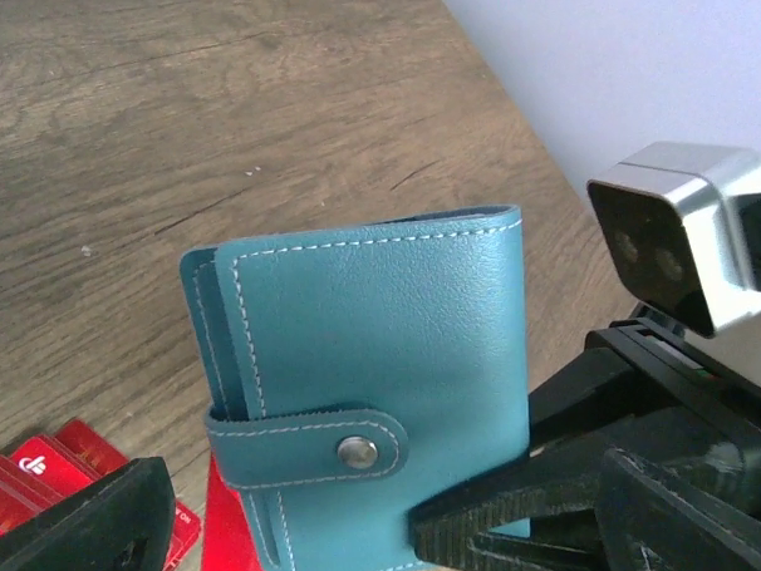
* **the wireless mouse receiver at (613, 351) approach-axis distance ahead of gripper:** Not visible.
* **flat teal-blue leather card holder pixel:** (377, 353)
